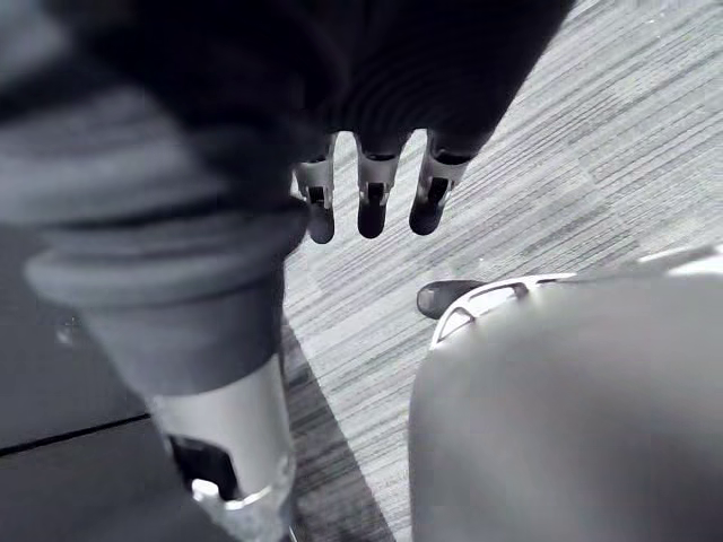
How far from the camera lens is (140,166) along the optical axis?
42 millimetres

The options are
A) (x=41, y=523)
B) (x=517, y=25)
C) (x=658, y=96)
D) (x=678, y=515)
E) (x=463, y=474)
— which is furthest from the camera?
(x=658, y=96)

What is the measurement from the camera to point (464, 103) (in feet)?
0.269

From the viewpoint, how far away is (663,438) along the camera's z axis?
0.111 m

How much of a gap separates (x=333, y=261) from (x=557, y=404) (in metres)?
0.516

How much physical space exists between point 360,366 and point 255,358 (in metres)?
0.562

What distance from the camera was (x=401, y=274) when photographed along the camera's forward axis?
0.593 m

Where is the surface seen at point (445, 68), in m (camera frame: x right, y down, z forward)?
(0.019, -0.044, 0.070)

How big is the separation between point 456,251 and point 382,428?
32.9cm

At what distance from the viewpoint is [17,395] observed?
0.247 metres

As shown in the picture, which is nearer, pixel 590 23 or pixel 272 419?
pixel 272 419

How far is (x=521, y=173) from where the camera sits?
0.532m

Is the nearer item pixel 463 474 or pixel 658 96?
pixel 463 474

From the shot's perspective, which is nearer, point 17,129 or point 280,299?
point 17,129

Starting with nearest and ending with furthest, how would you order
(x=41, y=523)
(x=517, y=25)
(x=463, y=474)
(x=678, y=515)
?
(x=517, y=25), (x=678, y=515), (x=463, y=474), (x=41, y=523)

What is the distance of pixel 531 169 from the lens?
528 millimetres

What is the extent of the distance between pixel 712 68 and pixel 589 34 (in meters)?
0.174

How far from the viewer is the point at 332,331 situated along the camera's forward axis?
0.629 m

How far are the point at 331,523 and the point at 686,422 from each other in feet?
2.139

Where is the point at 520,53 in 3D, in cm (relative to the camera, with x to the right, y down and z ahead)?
(3.4, -4.6, 6.8)

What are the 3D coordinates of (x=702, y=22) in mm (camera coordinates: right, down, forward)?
(502, -375, 462)

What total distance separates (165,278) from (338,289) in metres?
0.579

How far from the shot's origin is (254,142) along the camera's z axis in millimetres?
48
